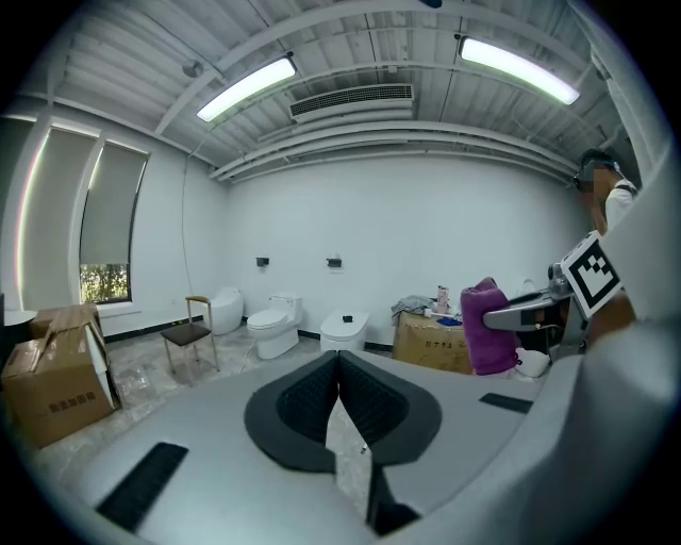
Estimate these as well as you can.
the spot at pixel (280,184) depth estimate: 223.0 centimetres
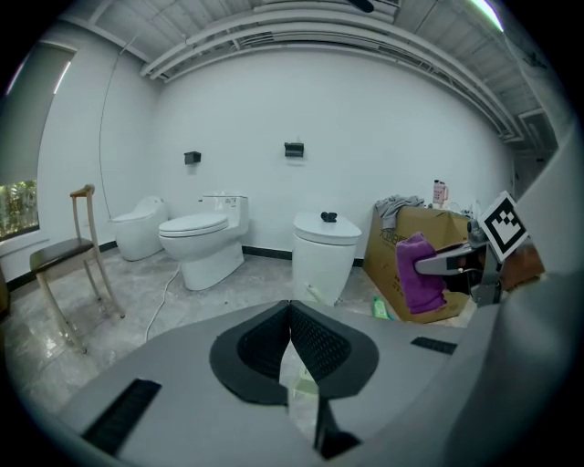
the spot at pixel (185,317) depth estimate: 55.6 centimetres
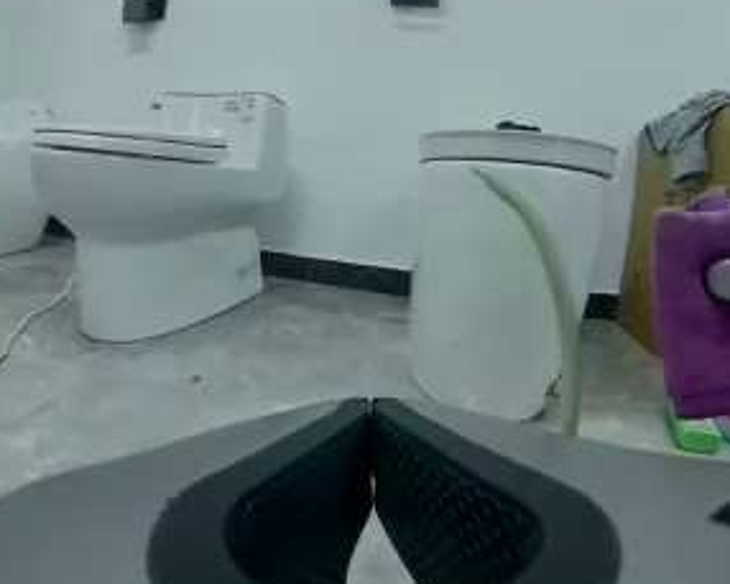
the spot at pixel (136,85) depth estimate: 134.4 centimetres
